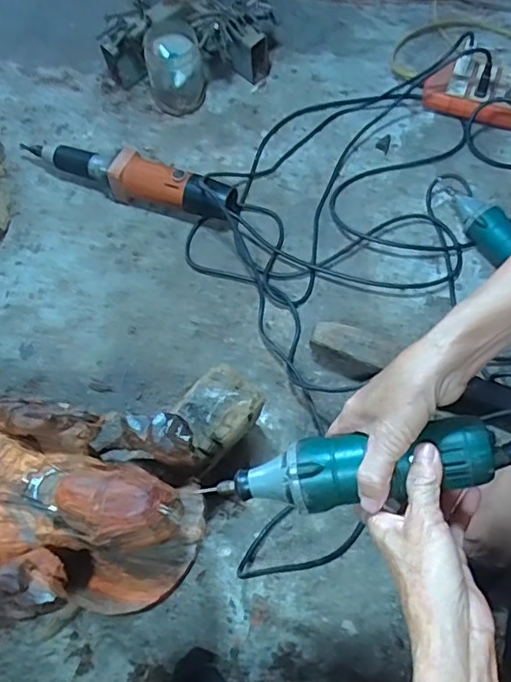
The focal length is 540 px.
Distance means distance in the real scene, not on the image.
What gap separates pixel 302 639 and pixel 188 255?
54.4cm

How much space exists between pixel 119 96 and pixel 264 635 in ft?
3.053

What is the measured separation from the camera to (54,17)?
1.146 metres

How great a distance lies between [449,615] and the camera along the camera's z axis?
31.8 centimetres

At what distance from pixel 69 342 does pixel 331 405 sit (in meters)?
0.383

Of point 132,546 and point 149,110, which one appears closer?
point 132,546

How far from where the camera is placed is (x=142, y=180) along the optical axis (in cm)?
84.2

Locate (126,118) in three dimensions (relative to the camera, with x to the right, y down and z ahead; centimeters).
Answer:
(-23.7, -41.1, 100.5)

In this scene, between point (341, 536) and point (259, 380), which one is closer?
point (341, 536)

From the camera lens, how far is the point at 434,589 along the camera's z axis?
1.072 feet

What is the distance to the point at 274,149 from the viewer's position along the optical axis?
0.938 metres

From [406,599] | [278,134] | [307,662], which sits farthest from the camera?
[278,134]

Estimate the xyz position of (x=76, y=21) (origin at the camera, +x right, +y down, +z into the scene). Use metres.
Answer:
(-0.375, -0.668, 1.140)

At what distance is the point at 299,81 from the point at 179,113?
23.4 centimetres

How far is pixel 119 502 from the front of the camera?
0.427 meters

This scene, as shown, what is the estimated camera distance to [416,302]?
782mm

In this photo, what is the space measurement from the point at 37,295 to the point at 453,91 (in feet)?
2.504

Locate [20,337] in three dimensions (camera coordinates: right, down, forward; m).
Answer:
(-0.342, -0.005, 0.790)

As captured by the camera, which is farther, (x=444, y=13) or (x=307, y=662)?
(x=444, y=13)

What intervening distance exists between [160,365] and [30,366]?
187mm

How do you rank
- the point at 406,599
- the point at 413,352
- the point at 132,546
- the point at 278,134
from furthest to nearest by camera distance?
the point at 278,134, the point at 132,546, the point at 413,352, the point at 406,599

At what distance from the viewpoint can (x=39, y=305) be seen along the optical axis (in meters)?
0.817

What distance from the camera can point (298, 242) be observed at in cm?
85.1
